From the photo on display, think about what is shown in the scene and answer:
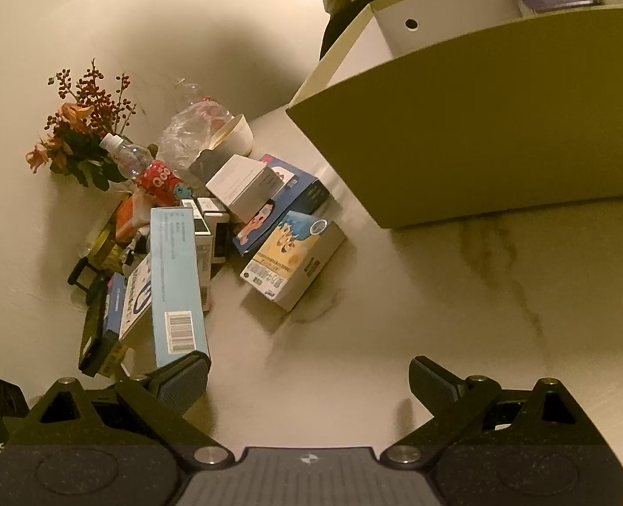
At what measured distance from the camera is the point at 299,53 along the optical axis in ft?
3.304

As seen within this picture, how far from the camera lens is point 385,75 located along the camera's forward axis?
0.137m

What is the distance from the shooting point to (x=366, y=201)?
224mm

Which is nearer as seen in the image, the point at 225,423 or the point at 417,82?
the point at 417,82

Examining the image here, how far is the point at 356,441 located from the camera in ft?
0.516

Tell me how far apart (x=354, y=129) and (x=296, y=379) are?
163mm

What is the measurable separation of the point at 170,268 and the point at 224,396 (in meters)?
0.113

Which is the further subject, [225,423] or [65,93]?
[65,93]

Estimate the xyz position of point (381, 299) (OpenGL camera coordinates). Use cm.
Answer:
(4.6, -3.0, -20.9)

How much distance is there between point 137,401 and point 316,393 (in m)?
0.145

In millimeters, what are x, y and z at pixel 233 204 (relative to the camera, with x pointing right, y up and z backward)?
(-80, 51, -328)

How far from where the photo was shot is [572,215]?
0.150 m

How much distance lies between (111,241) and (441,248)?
0.641 m

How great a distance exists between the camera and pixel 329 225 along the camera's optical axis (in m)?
0.256

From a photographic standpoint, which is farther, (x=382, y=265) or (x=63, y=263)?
(x=63, y=263)

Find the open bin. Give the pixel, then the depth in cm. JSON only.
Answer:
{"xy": [481, 123], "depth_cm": 13.9}

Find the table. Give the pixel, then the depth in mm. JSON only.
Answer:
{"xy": [436, 294], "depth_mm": 185}

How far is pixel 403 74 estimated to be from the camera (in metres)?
0.134

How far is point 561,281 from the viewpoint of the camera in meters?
0.137
